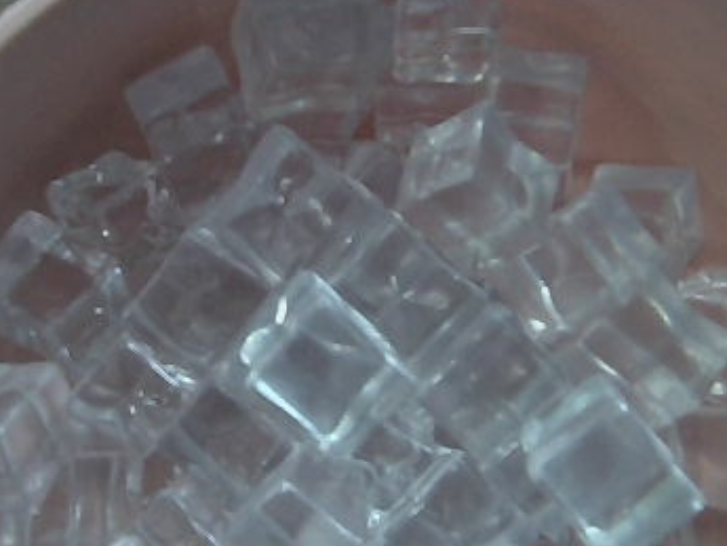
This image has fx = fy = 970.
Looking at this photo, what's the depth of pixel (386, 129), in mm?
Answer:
191 mm.
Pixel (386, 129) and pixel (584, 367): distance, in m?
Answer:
0.061 m.
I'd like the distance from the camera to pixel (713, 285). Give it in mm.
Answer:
208 mm.
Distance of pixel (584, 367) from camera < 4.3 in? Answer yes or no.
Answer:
No.
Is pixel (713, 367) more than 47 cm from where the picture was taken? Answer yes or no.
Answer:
No.
